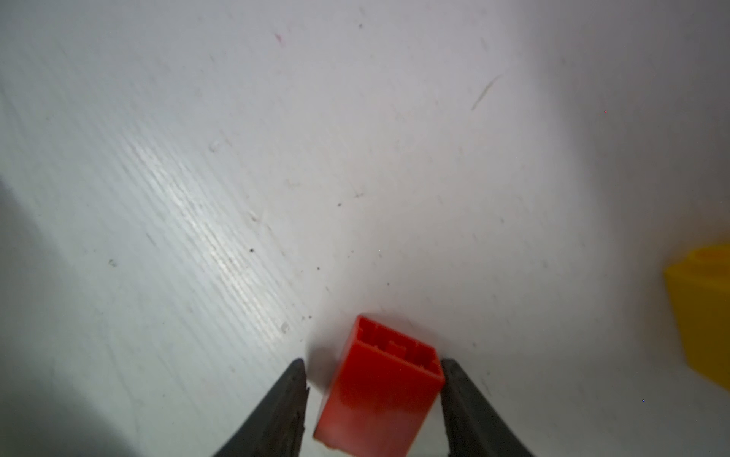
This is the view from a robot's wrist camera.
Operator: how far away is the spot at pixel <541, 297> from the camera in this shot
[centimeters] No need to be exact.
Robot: Approximately 9 cm.
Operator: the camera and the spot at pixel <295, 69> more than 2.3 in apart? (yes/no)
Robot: Yes.
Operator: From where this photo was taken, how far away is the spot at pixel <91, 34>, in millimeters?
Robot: Approximately 79 mm.
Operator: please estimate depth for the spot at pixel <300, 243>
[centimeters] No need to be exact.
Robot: Approximately 9 cm.
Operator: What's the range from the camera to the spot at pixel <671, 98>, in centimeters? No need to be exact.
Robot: Approximately 8 cm.
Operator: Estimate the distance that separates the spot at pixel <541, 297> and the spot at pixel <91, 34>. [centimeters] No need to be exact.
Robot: Approximately 17 cm.
